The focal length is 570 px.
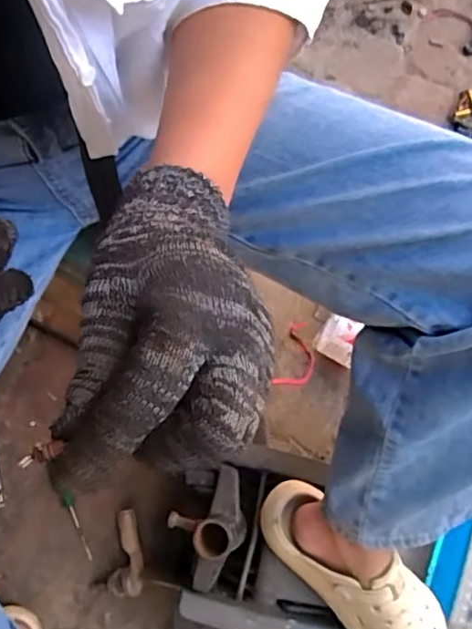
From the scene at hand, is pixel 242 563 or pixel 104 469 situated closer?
pixel 104 469

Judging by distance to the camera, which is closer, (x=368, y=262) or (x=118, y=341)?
(x=118, y=341)

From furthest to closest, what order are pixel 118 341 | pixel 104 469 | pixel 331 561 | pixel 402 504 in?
pixel 331 561
pixel 402 504
pixel 118 341
pixel 104 469

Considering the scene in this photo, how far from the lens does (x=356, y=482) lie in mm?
597

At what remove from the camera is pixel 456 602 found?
77.1 cm

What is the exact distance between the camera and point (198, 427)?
208mm

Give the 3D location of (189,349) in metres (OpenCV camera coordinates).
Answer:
(-0.018, 0.013, 0.209)

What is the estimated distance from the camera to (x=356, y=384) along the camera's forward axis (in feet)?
1.813

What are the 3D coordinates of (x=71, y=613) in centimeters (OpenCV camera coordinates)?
(-23.5, 42.4, 81.2)

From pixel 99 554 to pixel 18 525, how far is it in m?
0.124

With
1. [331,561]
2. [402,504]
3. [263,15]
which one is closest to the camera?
[263,15]

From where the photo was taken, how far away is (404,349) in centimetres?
47.5

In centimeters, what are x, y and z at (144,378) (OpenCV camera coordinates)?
(-3.3, 2.3, 20.5)

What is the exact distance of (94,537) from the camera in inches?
32.73

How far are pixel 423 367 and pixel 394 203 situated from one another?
0.150m

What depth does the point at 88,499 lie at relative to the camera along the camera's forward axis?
33.34 inches

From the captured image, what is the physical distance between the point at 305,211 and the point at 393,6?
2.657 feet

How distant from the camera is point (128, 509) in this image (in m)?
0.833

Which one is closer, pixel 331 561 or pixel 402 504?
pixel 402 504

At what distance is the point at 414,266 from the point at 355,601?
42.5 centimetres

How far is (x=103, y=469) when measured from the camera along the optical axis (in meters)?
0.205

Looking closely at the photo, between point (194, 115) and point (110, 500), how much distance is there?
68.9cm

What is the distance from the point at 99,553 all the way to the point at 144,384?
71.7cm
